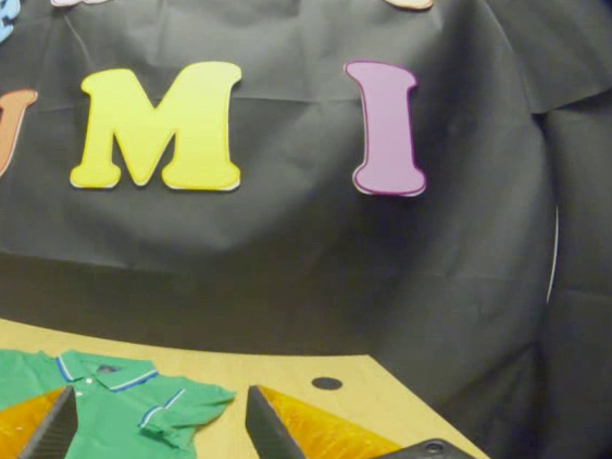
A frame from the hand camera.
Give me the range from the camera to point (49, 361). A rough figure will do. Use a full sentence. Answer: Point (49, 361) appears at a camera distance of 40 cm.
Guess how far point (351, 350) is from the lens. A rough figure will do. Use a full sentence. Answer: Point (351, 350) appears at a camera distance of 70 cm.
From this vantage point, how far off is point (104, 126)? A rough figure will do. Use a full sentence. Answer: Along the camera's viewing axis, point (104, 126) is 59 cm out.
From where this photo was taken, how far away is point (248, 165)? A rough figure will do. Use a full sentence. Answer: Along the camera's viewing axis, point (248, 165) is 63 cm out.
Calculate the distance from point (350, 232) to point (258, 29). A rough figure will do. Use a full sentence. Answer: Point (350, 232) and point (258, 29) are 54 cm apart.
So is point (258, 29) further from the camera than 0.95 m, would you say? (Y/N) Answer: N
